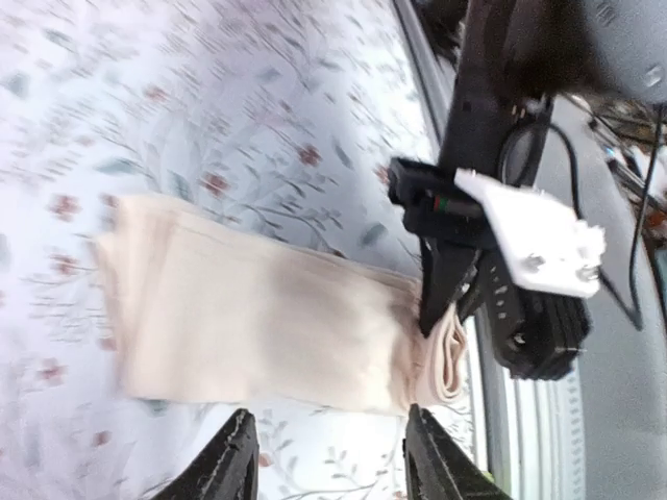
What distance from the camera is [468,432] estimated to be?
218mm

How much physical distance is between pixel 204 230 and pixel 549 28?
0.635ft

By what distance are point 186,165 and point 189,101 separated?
0.056 m

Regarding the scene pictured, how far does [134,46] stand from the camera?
22.5 cm

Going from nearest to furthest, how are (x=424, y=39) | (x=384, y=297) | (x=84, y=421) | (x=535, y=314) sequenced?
(x=535, y=314), (x=84, y=421), (x=384, y=297), (x=424, y=39)

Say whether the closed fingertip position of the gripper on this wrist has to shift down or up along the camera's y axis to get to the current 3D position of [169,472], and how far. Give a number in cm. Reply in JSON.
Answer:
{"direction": "down", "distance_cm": 6.3}

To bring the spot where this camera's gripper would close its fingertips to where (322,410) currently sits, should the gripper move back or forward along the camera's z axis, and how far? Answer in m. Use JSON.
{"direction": "forward", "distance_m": 0.094}

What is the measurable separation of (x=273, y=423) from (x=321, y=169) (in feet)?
0.560

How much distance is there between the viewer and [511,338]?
0.103m

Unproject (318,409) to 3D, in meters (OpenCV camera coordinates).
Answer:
(-0.007, 0.093, 0.187)

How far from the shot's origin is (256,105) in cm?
24.9

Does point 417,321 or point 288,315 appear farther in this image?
point 417,321

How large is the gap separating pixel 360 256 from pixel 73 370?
18.7 centimetres

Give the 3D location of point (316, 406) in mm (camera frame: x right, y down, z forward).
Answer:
(-8, 92, 187)

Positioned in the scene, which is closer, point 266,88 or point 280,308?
point 280,308

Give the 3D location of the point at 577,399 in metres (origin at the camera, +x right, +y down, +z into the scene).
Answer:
(0.253, 0.158, 0.279)

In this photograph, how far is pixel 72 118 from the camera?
0.608 ft

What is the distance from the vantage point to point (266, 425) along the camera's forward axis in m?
0.172

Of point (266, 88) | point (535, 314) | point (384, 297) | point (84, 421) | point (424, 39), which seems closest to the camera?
point (535, 314)

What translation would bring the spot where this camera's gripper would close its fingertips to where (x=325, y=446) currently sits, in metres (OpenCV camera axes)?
(-0.003, 0.062, 0.086)

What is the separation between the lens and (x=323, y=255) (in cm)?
21.8

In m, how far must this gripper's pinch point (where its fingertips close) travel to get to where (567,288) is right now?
0.087

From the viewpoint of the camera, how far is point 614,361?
0.335 metres

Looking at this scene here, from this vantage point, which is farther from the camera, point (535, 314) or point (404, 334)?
point (404, 334)

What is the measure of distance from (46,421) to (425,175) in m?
0.225

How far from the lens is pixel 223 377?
17.3cm

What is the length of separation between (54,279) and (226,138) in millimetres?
143
